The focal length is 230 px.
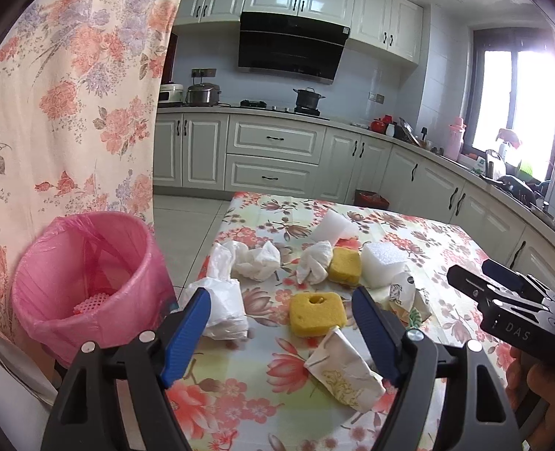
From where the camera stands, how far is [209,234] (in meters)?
1.48

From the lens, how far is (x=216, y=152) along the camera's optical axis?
1.69m

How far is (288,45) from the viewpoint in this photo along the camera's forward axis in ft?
4.94

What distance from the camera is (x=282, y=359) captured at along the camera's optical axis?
0.738ft

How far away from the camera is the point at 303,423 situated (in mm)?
158

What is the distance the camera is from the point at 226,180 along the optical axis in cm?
180.9

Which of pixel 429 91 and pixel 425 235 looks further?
pixel 429 91

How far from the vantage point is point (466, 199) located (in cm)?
83.6

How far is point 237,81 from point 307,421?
2347mm

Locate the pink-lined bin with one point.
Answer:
(84, 274)

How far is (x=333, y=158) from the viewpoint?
1.71m

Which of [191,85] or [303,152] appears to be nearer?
[303,152]

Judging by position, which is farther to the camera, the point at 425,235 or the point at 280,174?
the point at 280,174

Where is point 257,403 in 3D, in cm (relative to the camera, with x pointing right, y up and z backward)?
(-2.1, -17.8, -17.4)

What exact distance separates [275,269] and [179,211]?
1.57 meters

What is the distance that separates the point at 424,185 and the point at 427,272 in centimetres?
108.5

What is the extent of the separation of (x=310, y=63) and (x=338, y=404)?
2227 millimetres

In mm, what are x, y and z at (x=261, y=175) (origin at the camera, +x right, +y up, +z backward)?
(-127, 405, -1787)
